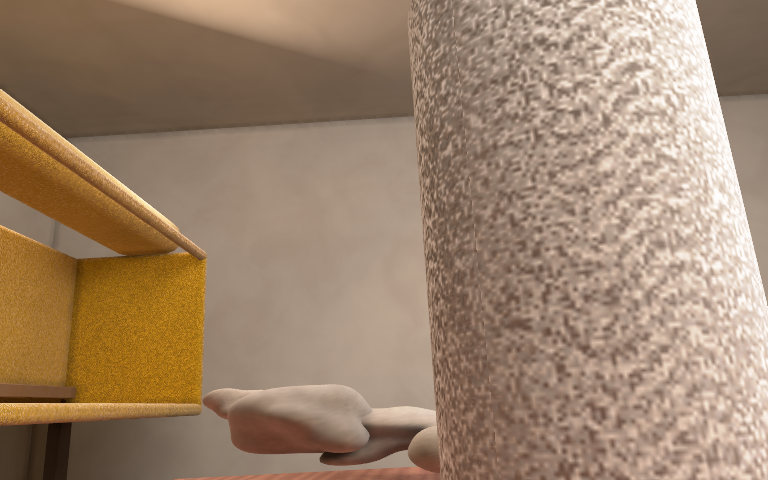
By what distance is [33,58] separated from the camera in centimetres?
287.8

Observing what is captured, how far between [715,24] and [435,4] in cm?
277.8

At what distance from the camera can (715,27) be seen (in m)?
2.92

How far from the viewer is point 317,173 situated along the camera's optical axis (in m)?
3.57

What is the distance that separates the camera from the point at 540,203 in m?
0.60

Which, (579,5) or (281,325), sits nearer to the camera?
(579,5)

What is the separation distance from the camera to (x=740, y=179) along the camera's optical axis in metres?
3.46

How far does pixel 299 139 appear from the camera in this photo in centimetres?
364.0

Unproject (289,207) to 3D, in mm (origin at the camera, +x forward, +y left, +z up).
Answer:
(3518, 576, 198)

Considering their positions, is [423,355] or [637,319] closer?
[637,319]

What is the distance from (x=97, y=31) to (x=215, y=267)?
139.4 cm

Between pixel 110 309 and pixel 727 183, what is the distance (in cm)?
264.2

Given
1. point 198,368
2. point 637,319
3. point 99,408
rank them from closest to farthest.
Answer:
point 637,319
point 99,408
point 198,368

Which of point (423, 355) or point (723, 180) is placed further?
point (423, 355)

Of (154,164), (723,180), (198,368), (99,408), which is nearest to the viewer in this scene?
(723,180)

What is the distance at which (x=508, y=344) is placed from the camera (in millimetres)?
592

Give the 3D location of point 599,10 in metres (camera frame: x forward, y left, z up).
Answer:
(0.643, -0.240, 0.255)

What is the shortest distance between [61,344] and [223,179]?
4.557 ft

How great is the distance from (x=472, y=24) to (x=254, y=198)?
117.45 inches

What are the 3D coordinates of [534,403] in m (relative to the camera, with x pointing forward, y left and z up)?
(0.563, -0.147, -0.160)

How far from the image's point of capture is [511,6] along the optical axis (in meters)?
0.67

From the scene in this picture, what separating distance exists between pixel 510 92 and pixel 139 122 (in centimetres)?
338.7

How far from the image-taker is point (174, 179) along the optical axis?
3596mm
